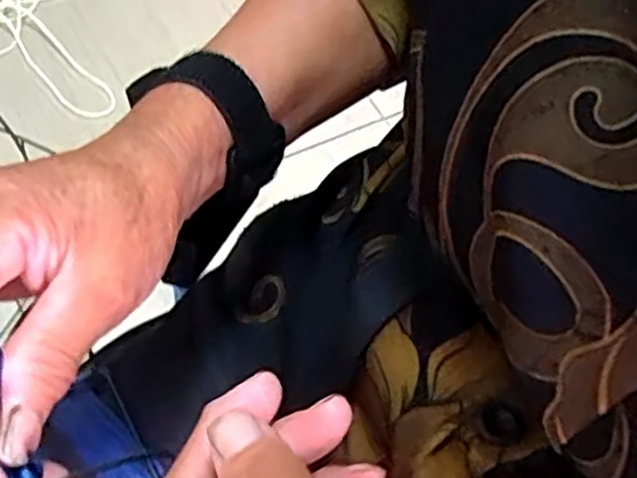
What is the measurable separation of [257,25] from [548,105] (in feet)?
0.514

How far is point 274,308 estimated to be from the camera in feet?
1.268

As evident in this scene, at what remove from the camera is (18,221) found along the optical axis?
0.205 metres

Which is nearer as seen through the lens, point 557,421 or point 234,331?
point 557,421

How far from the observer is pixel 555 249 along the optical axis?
19.8 cm

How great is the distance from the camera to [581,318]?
196 millimetres

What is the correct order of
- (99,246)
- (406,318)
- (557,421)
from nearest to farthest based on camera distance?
(557,421) < (99,246) < (406,318)

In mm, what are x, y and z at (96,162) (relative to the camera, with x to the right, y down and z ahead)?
(-74, -25, 235)

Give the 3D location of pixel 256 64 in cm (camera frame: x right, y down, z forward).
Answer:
(-2.6, -7.3, 29.9)

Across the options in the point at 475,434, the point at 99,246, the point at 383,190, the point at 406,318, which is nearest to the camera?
the point at 99,246

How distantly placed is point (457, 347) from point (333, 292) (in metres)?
0.092

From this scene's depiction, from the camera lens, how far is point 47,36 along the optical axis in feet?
3.590

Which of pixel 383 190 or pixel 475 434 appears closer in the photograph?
pixel 475 434

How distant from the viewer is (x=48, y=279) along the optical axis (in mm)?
221

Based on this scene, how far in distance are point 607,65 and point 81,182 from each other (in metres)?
0.152

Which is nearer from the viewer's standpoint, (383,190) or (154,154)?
(154,154)

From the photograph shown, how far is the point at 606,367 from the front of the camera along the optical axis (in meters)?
0.191

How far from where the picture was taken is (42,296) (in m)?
0.218

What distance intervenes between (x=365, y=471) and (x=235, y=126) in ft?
0.461

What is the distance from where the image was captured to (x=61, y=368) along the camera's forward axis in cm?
21.7

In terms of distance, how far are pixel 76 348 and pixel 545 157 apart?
0.145 m

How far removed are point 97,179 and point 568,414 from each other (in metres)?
0.152

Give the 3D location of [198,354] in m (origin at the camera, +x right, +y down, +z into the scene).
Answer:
(-0.064, 0.061, 0.383)
